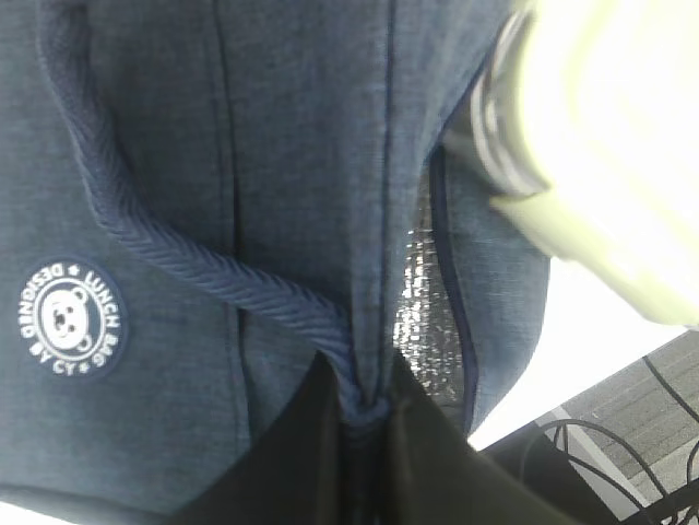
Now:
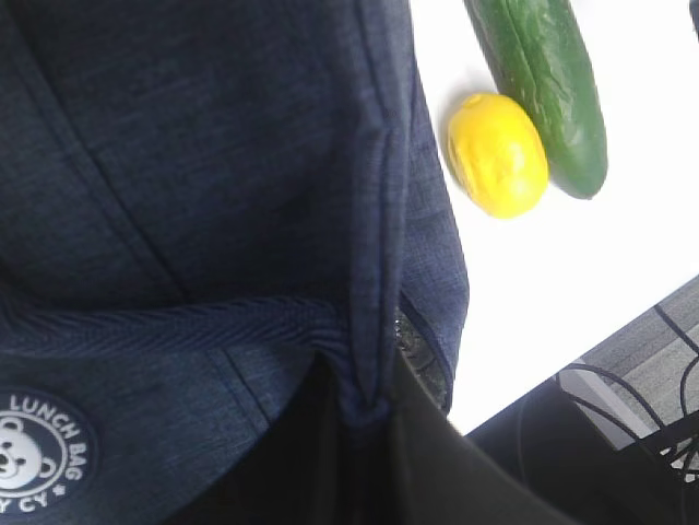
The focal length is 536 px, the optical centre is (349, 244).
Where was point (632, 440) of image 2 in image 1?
[637, 509]
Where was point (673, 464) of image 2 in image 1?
out of view
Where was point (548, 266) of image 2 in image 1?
[551, 306]
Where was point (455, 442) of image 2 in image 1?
on the gripper
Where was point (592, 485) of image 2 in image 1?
out of view
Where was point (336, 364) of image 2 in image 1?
on the gripper
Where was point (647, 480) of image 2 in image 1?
out of view
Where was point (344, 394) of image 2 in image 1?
on the gripper
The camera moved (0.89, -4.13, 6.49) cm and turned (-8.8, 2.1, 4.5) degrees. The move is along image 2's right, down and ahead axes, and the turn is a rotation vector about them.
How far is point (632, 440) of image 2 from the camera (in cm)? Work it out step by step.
In image 1: (637, 509)
Lens distortion: small
With the camera's turn undone = (637, 509) rotated by (8.8, -2.1, -4.5) degrees = (612, 389)
Parallax in y = 389 - 440 = -51 px
Pixels from centre = 389 - 244 = 145 px
Depth = (focal length · move down - pixels from centre · move ahead) / parallax = (536 · (-4.13) - 145 · 6.49) / (-51) = (-2213.68 - 941.05) / (-51) = -3154.73 / (-51) = 61.9 cm
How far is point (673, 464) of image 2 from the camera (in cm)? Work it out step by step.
In image 1: out of view, so can't triangulate
Depth by eye ≈ 57.3 cm
